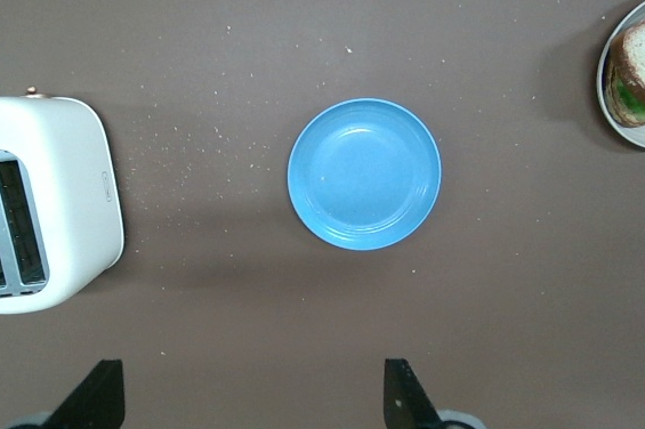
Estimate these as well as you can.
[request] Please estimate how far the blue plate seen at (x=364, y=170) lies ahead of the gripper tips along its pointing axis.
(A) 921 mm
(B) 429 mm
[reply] B
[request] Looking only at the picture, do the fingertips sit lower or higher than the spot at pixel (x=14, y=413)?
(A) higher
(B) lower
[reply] A
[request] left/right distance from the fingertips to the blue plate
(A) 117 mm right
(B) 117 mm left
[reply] A
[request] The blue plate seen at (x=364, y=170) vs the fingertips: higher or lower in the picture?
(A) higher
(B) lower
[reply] A
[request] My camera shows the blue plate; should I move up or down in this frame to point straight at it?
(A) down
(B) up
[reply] B
